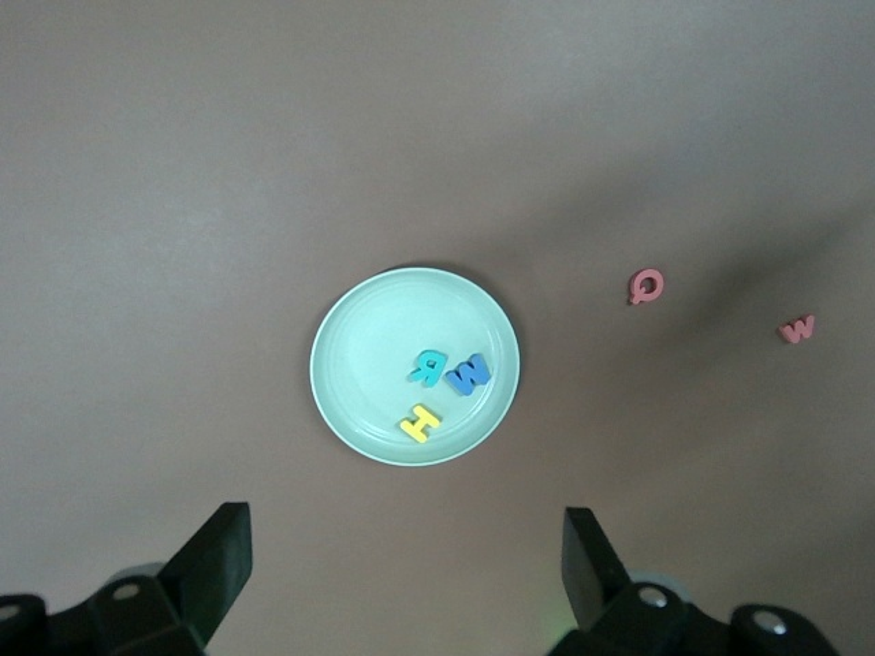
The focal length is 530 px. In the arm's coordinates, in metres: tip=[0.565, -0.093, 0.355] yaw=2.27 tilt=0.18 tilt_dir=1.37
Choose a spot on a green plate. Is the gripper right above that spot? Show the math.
Green plate: pixel (402, 313)
Spot straight below the gripper: (388, 315)
Offset right in the picture ~ 0.013 m
Offset up in the picture ~ 0.000 m
Picture right, in the arm's axes = (cos(yaw), sin(yaw)) = (cos(2.27), sin(2.27)) = (-0.644, 0.765)
Picture up, in the arm's axes = (-sin(yaw), cos(yaw)) = (-0.765, -0.644)
Move = offset right * picture right + offset up * picture up = 0.013 * (-0.644, 0.765) + 0.000 * (-0.765, -0.644) = (-0.008, 0.010) m
Goal = tip + move = (0.565, -0.093) + (-0.008, 0.010) = (0.557, -0.083) m
Distance to move = sqrt((-0.008)**2 + 0.010**2) = 0.013 m
Lined up (within 0.02 m)? 0.013 < 0.02, so yes
